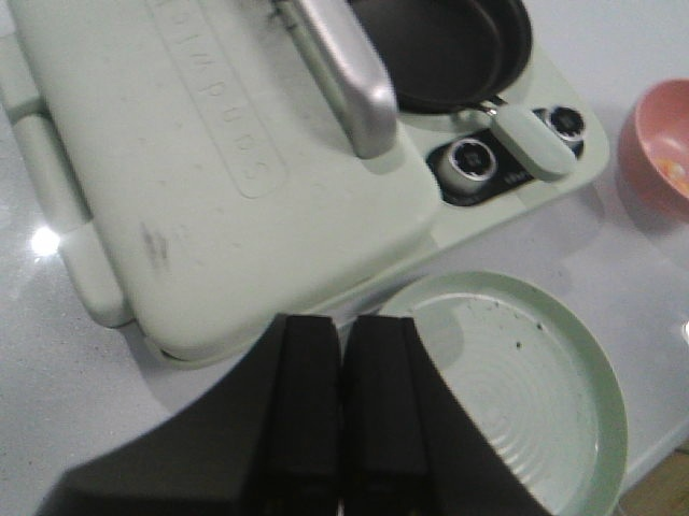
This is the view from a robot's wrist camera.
Query: Which is the far one, pixel (390,97) or pixel (429,463)?
Result: It's pixel (390,97).
Query: closer to camera: pixel (126,49) or pixel (502,382)?
Result: Pixel (126,49) is closer to the camera.
Query: What depth would a depth sensor at the camera report for pixel (595,324)?
Result: It's roughly 15.6 inches from the lens.
Query: Range to pixel (586,311)?
Result: It's about 15.8 inches away.
